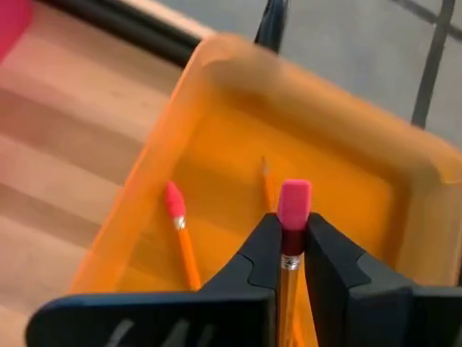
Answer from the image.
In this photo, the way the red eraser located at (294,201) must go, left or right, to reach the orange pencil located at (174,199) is left.
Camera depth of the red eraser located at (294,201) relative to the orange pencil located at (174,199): closer.
